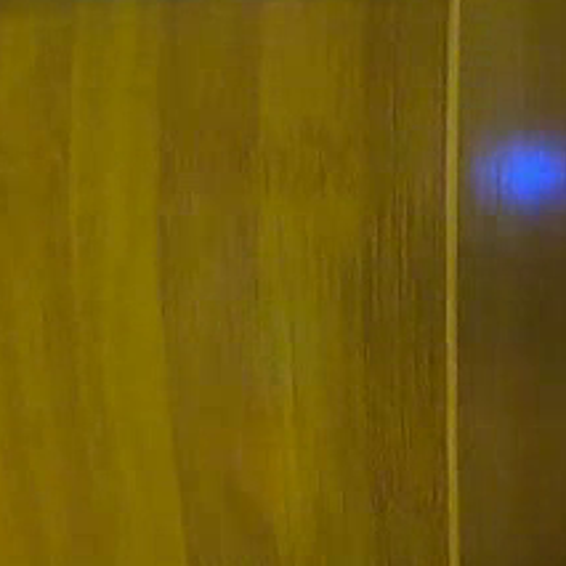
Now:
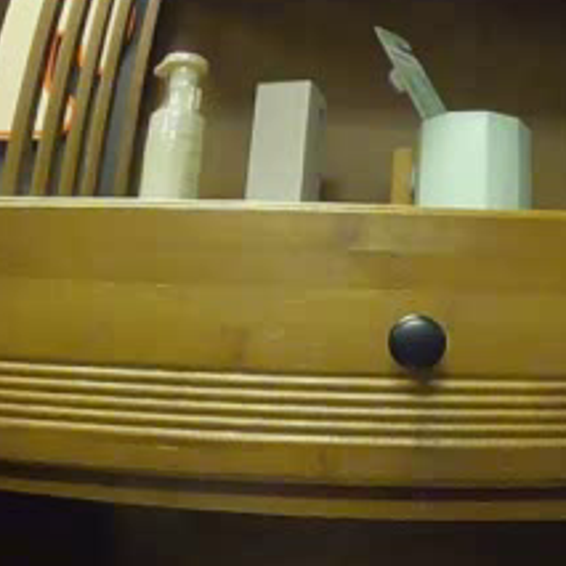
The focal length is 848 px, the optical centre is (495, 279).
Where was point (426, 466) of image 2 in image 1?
out of view
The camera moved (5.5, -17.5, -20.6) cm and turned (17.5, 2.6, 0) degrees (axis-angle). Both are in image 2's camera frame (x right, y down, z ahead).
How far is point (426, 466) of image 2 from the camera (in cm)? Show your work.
Match in image 1: out of view, so can't triangulate
Depth by eye ~ 37.4 cm
